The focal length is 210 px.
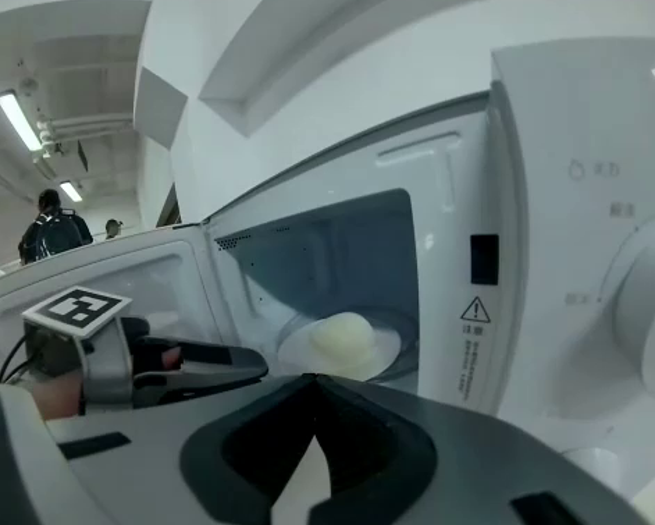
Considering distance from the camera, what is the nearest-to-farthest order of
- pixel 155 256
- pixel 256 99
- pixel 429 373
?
pixel 429 373
pixel 155 256
pixel 256 99

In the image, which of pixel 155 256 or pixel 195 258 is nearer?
pixel 155 256

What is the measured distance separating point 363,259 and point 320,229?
111mm

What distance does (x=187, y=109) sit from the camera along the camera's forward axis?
51.7cm

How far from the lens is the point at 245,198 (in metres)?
0.185

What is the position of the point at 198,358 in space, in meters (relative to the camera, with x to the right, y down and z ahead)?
(-0.098, 0.072, 0.135)

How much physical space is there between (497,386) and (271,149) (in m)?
0.673

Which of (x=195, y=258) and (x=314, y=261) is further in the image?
(x=314, y=261)

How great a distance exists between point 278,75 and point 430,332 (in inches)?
27.24

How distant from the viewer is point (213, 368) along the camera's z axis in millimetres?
137

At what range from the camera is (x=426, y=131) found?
79 millimetres

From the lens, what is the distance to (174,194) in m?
1.214

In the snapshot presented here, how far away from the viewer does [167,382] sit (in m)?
0.109

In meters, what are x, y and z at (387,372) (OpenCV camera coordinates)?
(0.064, 0.116, 0.204)

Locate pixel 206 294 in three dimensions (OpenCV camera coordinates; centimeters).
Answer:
(-17.5, 4.6, 27.7)

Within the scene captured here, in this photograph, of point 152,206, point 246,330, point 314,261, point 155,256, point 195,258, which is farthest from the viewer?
point 152,206

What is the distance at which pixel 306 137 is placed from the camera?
0.470 m

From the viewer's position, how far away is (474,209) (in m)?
0.075

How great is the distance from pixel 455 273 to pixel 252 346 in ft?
1.078

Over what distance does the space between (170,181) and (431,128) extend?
143.1cm

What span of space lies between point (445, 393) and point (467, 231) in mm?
102

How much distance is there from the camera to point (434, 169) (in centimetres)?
8.2

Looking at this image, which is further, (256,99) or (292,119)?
(256,99)
